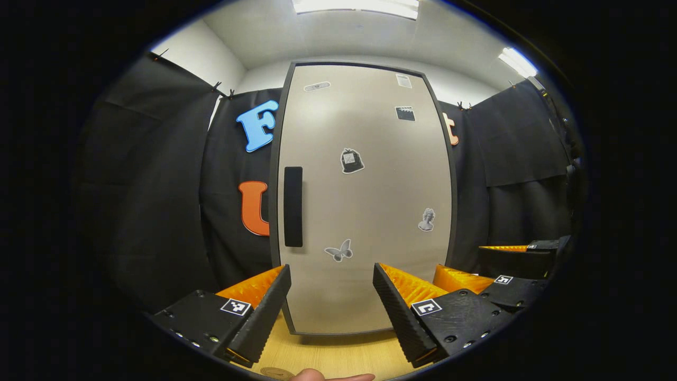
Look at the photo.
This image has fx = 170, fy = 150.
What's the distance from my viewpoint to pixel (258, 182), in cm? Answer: 73.5 cm
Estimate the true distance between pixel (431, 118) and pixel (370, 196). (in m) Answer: 0.264 m
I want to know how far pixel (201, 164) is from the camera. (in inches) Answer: 27.0 in
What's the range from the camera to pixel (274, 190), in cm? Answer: 28.1 cm
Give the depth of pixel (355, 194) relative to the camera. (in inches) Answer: 11.6 in
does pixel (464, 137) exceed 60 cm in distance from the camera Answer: yep
